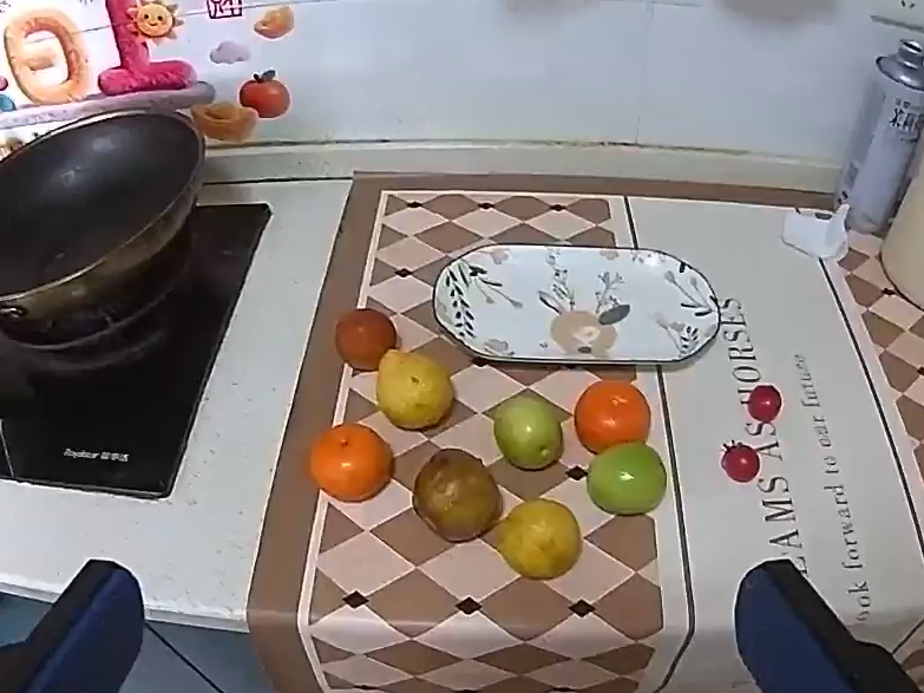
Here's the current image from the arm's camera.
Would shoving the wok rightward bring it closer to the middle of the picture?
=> yes
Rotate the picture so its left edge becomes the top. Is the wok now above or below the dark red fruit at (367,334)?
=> above
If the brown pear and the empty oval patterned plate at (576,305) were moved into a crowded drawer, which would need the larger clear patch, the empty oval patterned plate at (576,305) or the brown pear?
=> the empty oval patterned plate
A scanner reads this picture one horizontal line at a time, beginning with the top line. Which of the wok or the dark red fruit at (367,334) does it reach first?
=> the wok
